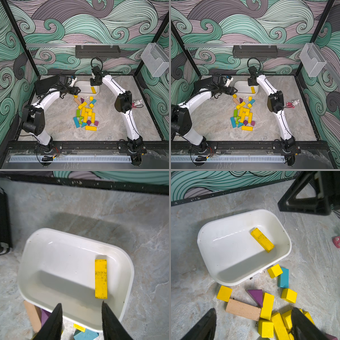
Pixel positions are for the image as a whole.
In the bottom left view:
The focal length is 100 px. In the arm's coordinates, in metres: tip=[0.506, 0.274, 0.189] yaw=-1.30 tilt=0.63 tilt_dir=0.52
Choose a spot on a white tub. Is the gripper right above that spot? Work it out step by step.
White tub: pixel (66, 266)
Going straight down, the gripper lands at: (91, 283)
Error right in the picture ≈ -0.068 m
Error up in the picture ≈ 0.044 m
Picture right, in the arm's axes = (cos(yaw), sin(yaw)) = (cos(-1.30), sin(-1.30)) = (0.267, -0.964)
Picture up, in the arm's axes = (-sin(yaw), cos(yaw)) = (0.964, 0.267)
Move = error right * picture right + error up * picture up = -0.068 * (0.267, -0.964) + 0.044 * (0.964, 0.267) = (0.024, 0.077) m
Goal = tip + move = (0.506, 0.274) + (0.024, 0.077) = (0.530, 0.351) m
Length of the move = sqrt(0.024^2 + 0.077^2) = 0.081 m
Lined up (within 0.02 m)? 0.081 >= 0.02, so no
